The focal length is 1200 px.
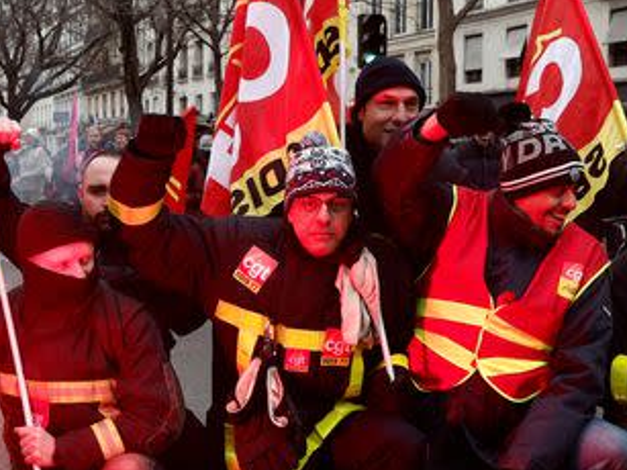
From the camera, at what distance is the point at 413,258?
4.39m

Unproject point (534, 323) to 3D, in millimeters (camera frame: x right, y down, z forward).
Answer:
(730, 297, 4062)

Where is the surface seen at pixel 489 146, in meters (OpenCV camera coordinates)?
(0.75, -0.38, 5.28)

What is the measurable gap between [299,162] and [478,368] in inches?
36.5

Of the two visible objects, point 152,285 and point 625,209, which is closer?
point 152,285

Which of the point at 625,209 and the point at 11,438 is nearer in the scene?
the point at 11,438

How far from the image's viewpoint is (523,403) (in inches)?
161

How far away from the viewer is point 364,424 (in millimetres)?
4110

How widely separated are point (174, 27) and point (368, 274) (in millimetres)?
27036

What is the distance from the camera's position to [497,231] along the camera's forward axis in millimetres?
4170

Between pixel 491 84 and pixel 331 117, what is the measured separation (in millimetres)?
32117

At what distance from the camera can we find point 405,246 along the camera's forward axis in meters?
4.36

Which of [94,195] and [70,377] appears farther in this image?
[94,195]

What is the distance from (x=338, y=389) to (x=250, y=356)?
1.07 feet

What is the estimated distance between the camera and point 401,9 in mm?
38536

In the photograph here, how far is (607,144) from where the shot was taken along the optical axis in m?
5.54

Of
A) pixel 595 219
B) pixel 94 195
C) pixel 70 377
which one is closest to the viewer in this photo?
pixel 70 377

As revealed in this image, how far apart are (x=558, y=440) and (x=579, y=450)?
5.0 inches

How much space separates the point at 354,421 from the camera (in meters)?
4.15

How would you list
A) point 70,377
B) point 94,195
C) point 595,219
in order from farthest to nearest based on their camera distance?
point 595,219
point 94,195
point 70,377

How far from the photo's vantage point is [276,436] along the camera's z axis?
4.02 metres

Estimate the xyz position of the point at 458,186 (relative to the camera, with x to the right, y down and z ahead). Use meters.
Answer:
(0.52, -0.17, 4.40)

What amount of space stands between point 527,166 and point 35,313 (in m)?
1.70
